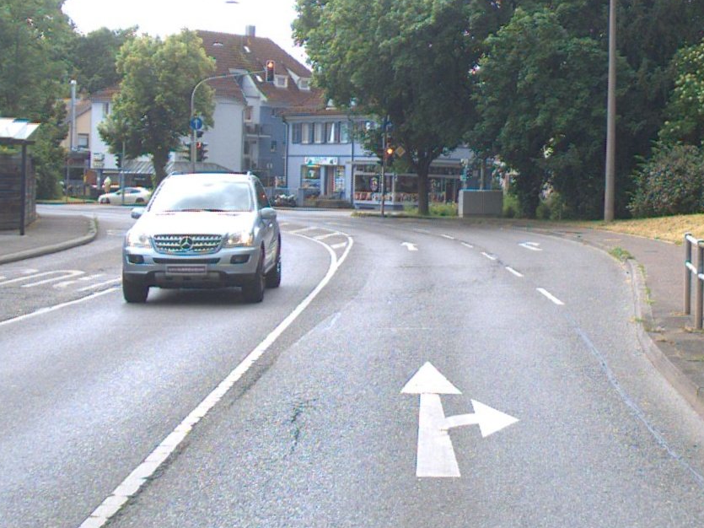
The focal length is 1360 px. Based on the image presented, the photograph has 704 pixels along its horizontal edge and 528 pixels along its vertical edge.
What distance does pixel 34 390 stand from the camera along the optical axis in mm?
10713

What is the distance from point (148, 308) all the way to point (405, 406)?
902cm

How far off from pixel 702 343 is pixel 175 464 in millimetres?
6341

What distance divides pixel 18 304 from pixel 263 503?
481 inches

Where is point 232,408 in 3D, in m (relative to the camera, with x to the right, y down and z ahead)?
(-0.83, 0.97, 9.75)

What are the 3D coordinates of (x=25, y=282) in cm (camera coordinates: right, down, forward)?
(-517, 28, 2217)

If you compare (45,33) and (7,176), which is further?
(45,33)

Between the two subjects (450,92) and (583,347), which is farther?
(450,92)

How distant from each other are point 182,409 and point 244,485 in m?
2.57

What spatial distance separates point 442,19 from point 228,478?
4735cm

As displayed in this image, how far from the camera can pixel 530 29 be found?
4956 centimetres

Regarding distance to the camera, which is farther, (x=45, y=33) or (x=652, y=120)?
(x=652, y=120)

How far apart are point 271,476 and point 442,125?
53.2m

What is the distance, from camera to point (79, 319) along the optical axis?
16780 millimetres

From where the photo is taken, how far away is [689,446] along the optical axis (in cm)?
828

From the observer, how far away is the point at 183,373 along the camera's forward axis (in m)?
11.6

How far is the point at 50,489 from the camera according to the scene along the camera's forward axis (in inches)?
287

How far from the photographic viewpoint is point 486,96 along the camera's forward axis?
2207 inches

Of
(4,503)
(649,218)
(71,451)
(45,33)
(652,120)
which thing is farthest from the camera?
(652,120)

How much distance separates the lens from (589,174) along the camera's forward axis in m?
51.9

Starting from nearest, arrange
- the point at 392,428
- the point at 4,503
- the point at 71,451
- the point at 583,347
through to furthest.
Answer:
the point at 4,503
the point at 71,451
the point at 392,428
the point at 583,347

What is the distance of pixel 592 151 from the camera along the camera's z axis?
50482 mm

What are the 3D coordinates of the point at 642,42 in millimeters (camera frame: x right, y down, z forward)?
(11413, -8294, 52707)
